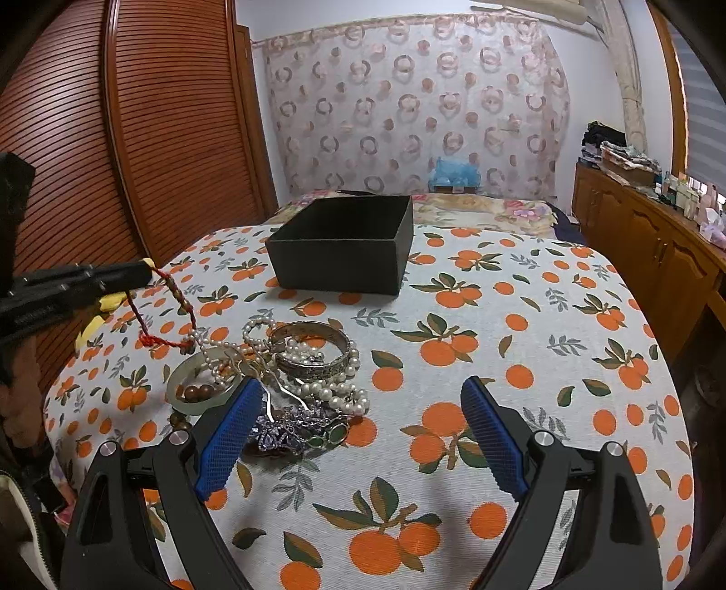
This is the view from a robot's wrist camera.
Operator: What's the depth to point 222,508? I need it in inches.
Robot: 4.7 inches.
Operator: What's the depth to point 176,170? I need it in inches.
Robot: 31.6 inches.
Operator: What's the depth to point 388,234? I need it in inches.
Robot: 13.6 inches.
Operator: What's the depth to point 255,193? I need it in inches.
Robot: 51.3 inches.
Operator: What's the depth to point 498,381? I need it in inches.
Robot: 6.7 inches.
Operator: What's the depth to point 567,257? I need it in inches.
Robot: 11.0 inches.
